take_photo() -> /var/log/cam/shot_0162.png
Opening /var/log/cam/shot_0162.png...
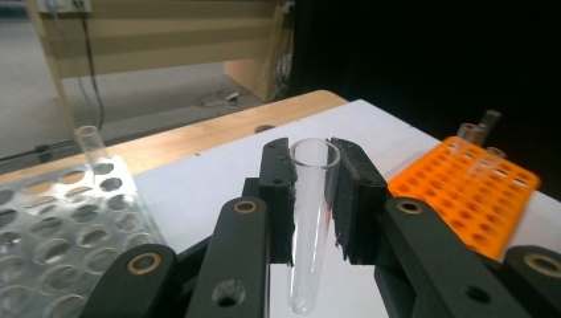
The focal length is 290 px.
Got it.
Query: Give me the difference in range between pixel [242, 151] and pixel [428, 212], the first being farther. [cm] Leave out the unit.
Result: 35.4
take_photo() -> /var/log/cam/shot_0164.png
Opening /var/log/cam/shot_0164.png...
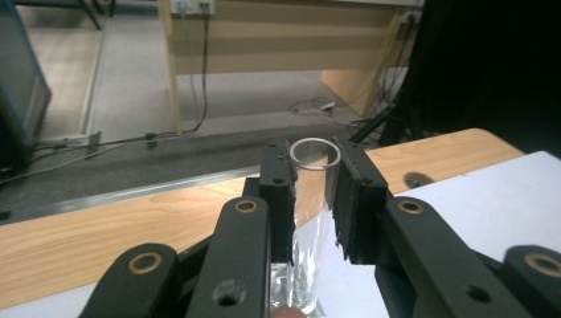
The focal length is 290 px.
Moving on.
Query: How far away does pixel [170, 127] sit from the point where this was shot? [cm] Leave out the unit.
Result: 158.2
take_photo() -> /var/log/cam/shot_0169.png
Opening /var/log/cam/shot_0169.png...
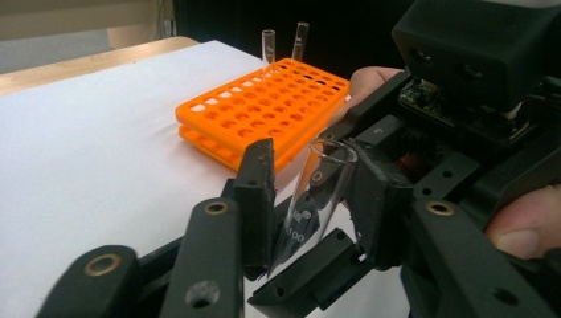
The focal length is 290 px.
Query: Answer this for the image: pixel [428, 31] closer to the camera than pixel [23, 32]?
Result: yes
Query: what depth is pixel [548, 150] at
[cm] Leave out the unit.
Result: 9.0
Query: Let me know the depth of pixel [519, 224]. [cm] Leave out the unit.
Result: 9.2
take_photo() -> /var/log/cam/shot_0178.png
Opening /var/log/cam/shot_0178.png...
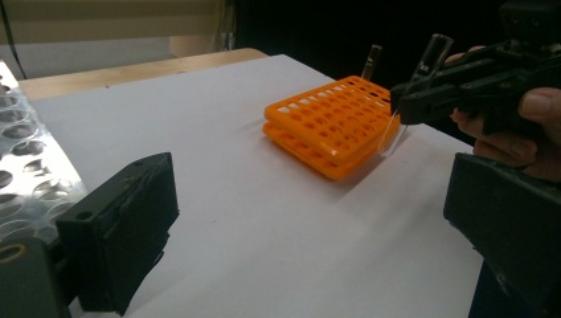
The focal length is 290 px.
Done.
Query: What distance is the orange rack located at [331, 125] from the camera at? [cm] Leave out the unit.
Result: 35.2
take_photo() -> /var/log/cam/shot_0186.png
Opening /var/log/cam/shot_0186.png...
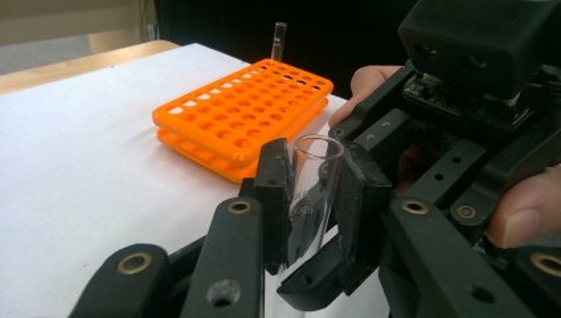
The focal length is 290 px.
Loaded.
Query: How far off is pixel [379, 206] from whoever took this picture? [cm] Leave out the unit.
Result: 7.7
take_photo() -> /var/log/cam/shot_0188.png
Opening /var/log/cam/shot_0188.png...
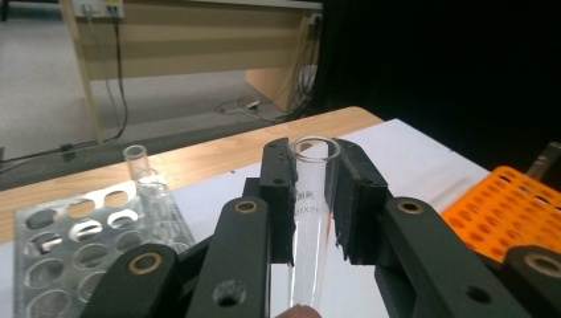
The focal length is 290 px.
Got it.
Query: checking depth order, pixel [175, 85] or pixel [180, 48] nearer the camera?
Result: pixel [180, 48]
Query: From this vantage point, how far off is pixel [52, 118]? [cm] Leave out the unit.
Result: 158.5
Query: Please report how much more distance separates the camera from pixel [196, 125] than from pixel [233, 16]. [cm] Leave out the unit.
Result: 25.4
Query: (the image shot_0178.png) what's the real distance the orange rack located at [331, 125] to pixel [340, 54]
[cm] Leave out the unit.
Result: 99.5
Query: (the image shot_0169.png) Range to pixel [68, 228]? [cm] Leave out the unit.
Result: 23.2
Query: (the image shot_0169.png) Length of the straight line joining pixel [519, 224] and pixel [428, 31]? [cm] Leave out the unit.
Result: 6.9
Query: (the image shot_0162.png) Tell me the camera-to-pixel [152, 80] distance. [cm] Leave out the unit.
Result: 212.0
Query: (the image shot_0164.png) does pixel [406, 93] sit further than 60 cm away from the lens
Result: yes
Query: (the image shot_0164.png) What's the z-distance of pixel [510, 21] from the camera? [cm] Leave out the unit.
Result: 101.0
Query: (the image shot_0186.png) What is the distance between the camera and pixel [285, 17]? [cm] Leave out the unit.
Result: 111.6
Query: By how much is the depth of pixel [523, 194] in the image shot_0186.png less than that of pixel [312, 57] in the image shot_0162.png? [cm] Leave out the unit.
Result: 135.2
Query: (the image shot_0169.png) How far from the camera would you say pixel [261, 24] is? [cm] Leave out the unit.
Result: 125.3
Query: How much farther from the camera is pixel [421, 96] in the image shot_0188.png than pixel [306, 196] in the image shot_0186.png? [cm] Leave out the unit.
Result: 108.7
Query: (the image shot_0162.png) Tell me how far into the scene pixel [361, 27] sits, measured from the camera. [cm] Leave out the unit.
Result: 127.1
